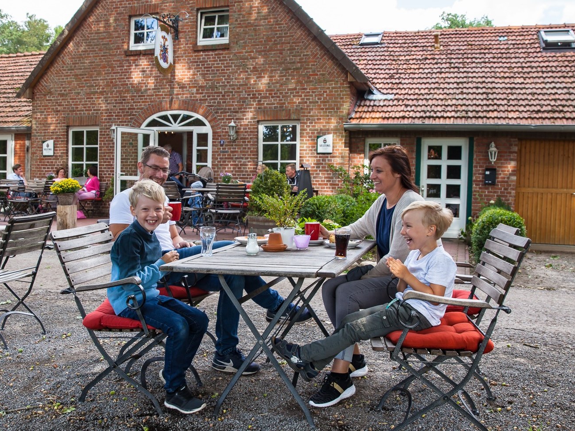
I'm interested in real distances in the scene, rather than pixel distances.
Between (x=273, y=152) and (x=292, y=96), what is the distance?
1.32m

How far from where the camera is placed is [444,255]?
126 inches

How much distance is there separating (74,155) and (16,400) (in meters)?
12.2

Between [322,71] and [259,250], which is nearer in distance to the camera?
[259,250]

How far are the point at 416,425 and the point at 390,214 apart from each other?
1.40 meters

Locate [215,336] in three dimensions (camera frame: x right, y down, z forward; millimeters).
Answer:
(-605, 1016, 4776)

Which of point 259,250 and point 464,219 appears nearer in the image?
point 259,250

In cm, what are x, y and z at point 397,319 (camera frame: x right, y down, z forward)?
(59, 56, 306)

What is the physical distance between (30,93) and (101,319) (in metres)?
13.3

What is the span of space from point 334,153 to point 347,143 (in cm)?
35

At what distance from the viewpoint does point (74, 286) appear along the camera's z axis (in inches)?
139

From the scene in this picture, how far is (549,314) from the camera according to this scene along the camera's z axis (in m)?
5.69

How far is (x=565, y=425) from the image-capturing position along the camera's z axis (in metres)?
3.14

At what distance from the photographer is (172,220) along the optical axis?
4.61 meters

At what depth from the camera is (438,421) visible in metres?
3.19

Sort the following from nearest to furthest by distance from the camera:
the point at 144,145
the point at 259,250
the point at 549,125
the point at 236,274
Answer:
the point at 236,274, the point at 259,250, the point at 549,125, the point at 144,145

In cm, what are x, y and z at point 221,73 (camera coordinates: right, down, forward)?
(-154, -330, 1325)

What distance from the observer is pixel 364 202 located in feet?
33.0

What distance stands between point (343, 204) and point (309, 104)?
12.4 feet

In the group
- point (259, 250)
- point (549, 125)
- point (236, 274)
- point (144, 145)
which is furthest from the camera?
point (144, 145)

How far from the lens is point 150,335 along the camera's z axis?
10.7ft

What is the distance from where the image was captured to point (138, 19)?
45.8 feet
